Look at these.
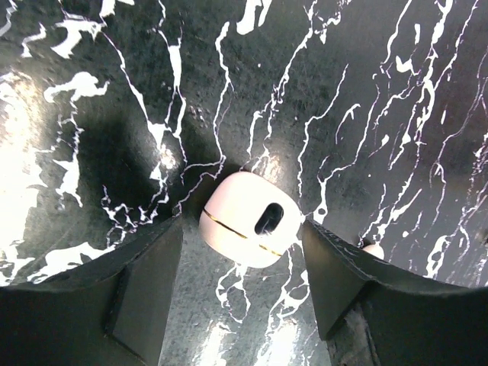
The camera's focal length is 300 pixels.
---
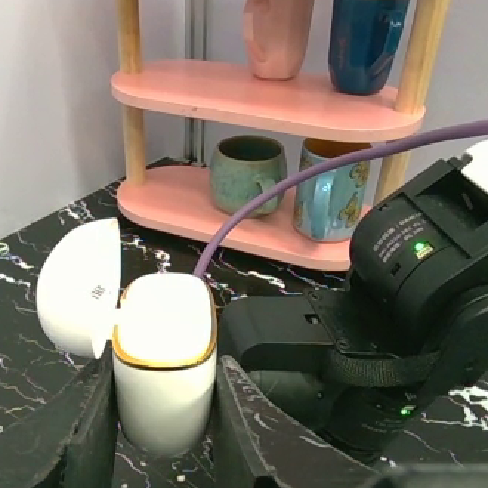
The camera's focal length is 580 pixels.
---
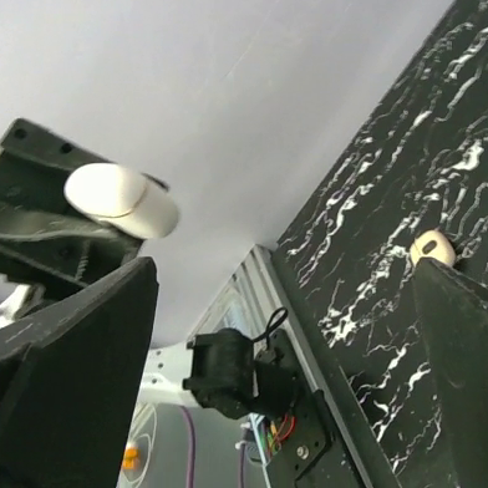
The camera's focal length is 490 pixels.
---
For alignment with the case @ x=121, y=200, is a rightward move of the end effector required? No
